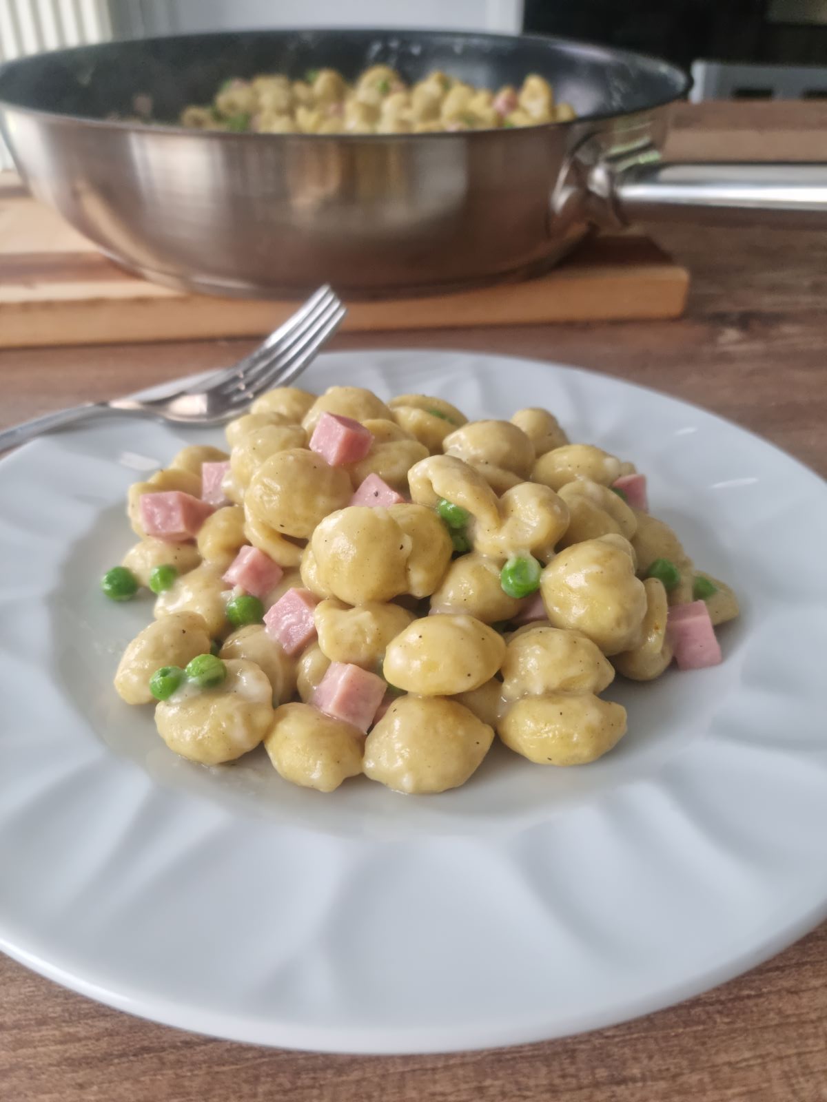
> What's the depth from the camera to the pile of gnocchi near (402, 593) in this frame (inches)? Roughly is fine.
I'd estimate 15 in.
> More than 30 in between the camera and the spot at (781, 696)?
no
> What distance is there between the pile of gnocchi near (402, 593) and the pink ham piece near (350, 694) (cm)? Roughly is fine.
It's about 3 cm.
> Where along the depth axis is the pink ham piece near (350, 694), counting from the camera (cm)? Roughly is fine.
That's 36 cm.
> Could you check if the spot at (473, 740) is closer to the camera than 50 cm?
yes
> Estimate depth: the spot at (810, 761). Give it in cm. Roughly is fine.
Close to 33 cm.
